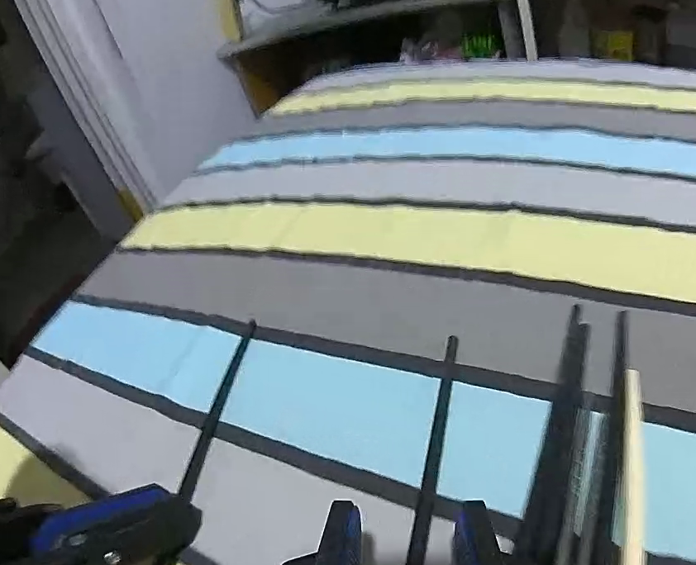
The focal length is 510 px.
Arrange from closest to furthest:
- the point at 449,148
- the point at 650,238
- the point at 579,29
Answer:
the point at 650,238, the point at 449,148, the point at 579,29

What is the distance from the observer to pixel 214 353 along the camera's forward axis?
23.7cm

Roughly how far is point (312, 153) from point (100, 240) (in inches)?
88.07

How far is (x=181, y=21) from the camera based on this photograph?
109.2cm

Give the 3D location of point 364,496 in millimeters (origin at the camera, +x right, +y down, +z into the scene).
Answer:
(5, 69, 156)

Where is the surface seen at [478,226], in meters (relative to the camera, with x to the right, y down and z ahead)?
(0.063, -0.029, 0.245)

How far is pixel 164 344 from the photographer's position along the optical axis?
25.8 cm

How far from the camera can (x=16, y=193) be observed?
273.3 cm

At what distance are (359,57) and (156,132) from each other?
21.54 inches

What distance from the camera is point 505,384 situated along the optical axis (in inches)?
6.71

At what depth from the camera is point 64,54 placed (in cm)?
97.9

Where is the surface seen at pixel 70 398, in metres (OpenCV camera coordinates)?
(-0.160, 0.057, 0.255)

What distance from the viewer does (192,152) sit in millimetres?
1241

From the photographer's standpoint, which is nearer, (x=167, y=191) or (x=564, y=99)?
(x=564, y=99)

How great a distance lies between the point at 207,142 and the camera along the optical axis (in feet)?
4.154

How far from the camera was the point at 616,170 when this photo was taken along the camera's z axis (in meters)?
0.251

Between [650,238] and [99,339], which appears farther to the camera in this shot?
[99,339]

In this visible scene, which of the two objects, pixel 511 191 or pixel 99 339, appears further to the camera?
pixel 99 339

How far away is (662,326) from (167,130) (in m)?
1.217

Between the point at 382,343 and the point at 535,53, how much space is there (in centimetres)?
100.6

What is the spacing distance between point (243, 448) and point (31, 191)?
3.375 meters

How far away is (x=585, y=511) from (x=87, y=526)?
6.20 inches

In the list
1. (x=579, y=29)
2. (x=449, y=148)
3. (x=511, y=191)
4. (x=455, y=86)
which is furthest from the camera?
(x=579, y=29)
